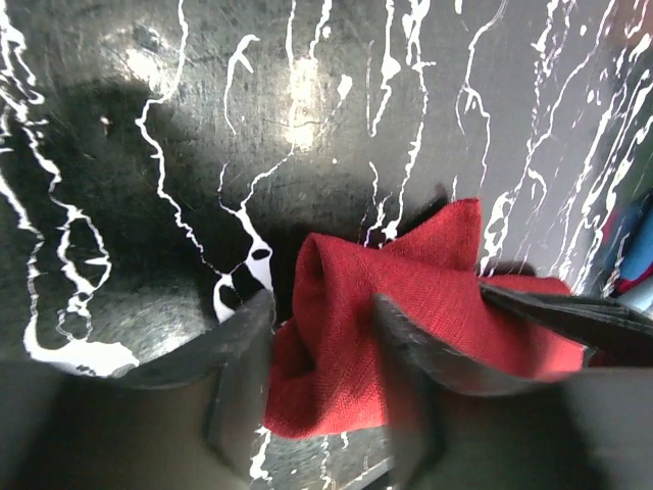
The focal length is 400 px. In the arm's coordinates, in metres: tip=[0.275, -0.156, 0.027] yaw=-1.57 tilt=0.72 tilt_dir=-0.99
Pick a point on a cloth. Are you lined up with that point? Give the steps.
Cloth: at (324, 383)
Spot straight below the gripper: (322, 300)
Error right in the image ≈ -0.014 m
Error up in the image ≈ -0.015 m
Image right, in the arm's axes = (cos(yaw), sin(yaw)) = (cos(-1.57), sin(-1.57)) = (0.001, -1.000)
Image up, in the arm's axes = (-sin(yaw), cos(yaw)) = (1.000, 0.001)
Move = error right · image right + error up · image up = -0.014 · (0.001, -1.000) + (-0.015) · (1.000, 0.001) = (-0.015, 0.014) m
Goal = tip + move = (0.275, -0.156) + (-0.015, 0.014) = (0.260, -0.142) m
Distance to move = √((-0.015)² + 0.014²) = 0.021 m
Lined up (within 0.02 m)? 0.021 ≥ 0.02, so no
